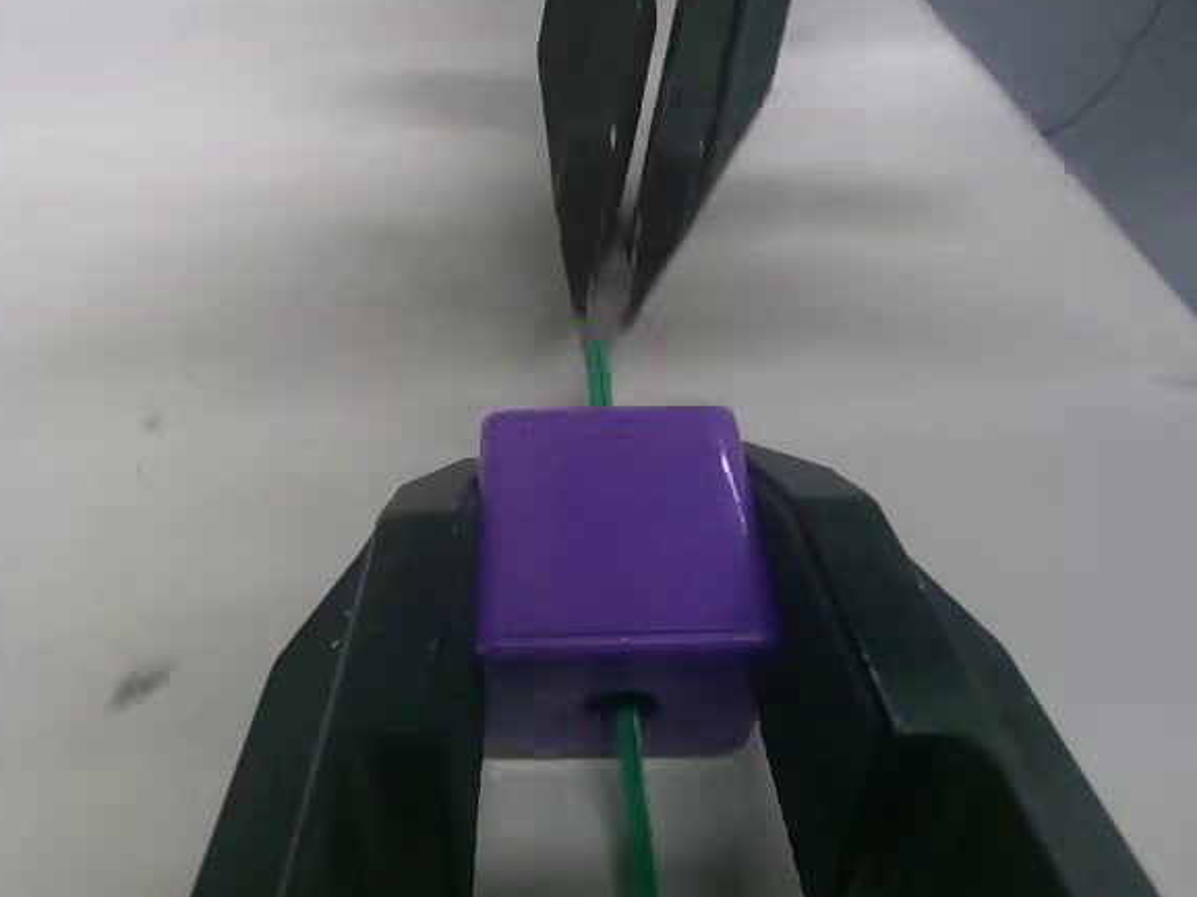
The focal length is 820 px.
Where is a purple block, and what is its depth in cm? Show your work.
Pixel: (624, 583)
Edge pixels: (479, 582), (767, 582)
Size in the image = 767 − 479 = 288 px
True size ≈ 2.7 cm
Distance = focal length × true size / size in the image = 820 × 2.7 / 288 = 7.7 cm
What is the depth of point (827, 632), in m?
0.066
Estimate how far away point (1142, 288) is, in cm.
14.2
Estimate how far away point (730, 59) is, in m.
0.112
